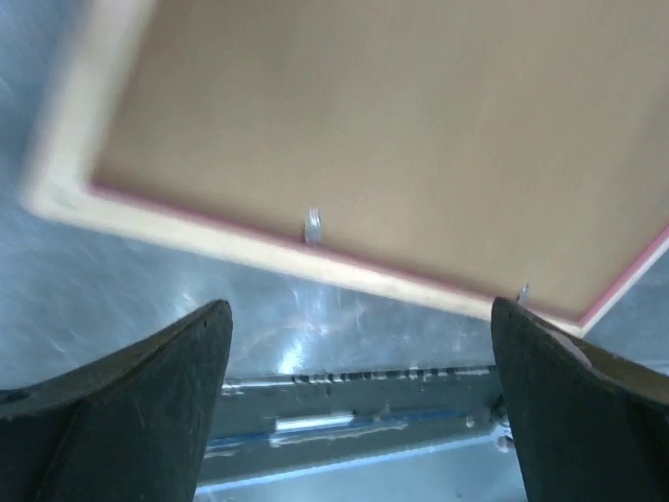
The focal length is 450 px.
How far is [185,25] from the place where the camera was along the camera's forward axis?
0.17 metres

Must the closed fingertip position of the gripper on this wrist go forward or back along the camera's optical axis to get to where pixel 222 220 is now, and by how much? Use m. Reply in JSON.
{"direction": "forward", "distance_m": 0.075}

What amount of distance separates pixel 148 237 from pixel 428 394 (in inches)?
11.70

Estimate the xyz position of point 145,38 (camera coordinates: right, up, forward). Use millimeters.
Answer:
(-68, 77, 166)

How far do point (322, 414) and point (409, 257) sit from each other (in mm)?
159

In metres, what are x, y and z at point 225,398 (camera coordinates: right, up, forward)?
(-0.073, -0.099, 0.307)

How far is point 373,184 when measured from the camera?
9.58 inches

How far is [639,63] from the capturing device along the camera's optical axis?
258mm

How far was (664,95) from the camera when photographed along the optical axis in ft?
0.93

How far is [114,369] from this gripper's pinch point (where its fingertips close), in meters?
0.08

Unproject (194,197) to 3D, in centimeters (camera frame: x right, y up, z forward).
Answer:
(-6.3, 2.5, 21.1)

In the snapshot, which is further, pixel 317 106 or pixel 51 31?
pixel 317 106

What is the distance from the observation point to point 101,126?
0.588ft

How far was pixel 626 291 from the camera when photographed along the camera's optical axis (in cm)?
44.2

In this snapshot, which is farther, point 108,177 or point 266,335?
point 266,335

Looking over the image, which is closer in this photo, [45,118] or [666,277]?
[45,118]

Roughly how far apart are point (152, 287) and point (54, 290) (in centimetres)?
4.1

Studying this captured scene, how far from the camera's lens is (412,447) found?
465 mm

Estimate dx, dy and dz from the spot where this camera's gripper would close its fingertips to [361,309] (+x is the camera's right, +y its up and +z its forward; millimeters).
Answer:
(10, -20, 153)

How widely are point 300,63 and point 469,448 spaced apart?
1.649 feet

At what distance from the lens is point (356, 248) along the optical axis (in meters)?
0.27

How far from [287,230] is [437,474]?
0.45 metres

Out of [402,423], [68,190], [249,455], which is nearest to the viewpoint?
[68,190]

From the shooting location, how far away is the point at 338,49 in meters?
0.19

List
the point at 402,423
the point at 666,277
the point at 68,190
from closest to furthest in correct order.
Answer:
the point at 68,190 < the point at 402,423 < the point at 666,277

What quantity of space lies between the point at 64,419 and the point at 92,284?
0.17 m

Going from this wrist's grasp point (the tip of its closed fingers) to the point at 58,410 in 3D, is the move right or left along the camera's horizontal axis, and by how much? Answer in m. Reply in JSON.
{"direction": "left", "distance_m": 0.048}
